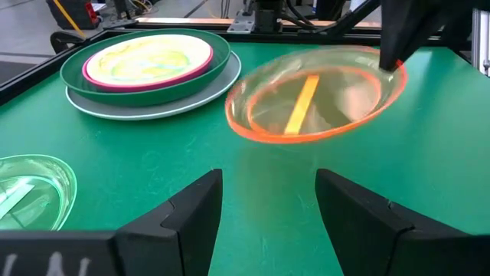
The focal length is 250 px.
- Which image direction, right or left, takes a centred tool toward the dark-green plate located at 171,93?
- Left.
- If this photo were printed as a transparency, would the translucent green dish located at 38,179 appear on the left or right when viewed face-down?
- Right.
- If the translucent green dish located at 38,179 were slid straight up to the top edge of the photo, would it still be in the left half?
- Yes.
